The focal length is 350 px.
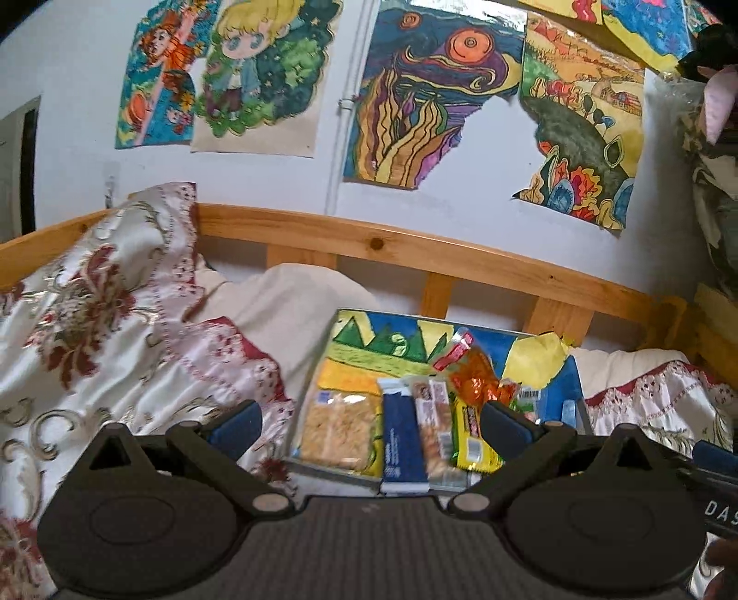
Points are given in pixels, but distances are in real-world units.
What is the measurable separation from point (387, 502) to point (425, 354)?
1.356ft

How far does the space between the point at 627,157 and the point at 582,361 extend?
0.378 metres

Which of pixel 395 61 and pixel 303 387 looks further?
pixel 395 61

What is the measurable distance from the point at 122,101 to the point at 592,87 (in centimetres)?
94.4

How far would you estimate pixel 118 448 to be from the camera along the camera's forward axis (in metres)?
0.072

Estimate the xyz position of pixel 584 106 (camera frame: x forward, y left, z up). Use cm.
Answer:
(41.0, -35.8, 36.2)

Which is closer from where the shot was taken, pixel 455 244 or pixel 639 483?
pixel 639 483

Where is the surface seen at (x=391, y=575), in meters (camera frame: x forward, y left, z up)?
(0.041, -0.003, -0.038)

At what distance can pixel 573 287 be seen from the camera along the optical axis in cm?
48.0

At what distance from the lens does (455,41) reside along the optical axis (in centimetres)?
40.6

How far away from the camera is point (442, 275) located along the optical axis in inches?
20.00

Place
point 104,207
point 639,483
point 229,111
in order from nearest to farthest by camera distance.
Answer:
point 639,483 → point 229,111 → point 104,207

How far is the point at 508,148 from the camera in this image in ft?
1.552

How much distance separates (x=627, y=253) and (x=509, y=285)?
277 mm

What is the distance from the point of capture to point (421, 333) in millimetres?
481

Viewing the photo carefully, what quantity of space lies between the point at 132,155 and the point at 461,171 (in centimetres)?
66.8

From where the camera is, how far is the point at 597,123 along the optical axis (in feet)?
1.367

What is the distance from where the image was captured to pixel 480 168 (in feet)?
1.622

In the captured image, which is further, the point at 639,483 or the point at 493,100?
the point at 493,100

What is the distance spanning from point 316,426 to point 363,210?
1.168 ft

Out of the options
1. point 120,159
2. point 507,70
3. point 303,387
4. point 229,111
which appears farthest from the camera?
point 120,159

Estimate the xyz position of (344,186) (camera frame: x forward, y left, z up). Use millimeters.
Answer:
(532, 46, 222)

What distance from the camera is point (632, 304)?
0.474 metres
